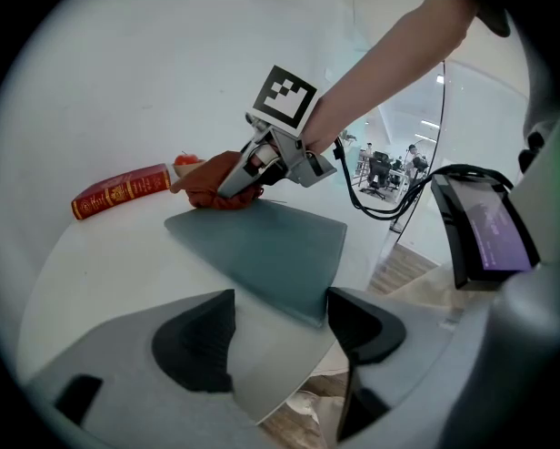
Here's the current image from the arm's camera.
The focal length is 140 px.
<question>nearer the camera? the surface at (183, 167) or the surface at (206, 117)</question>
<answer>The surface at (183, 167).</answer>
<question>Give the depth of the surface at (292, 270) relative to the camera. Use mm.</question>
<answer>108 mm.</answer>
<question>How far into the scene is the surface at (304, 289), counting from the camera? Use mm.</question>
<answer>99 mm.</answer>
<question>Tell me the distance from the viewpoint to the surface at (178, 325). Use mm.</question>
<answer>39 mm.</answer>
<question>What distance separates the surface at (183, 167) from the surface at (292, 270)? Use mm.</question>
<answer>426 mm.</answer>
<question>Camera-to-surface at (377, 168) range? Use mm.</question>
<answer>2592 mm.</answer>
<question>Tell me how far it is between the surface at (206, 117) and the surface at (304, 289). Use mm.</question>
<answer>625 mm.</answer>
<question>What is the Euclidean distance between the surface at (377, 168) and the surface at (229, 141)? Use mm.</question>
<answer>3311 mm.</answer>
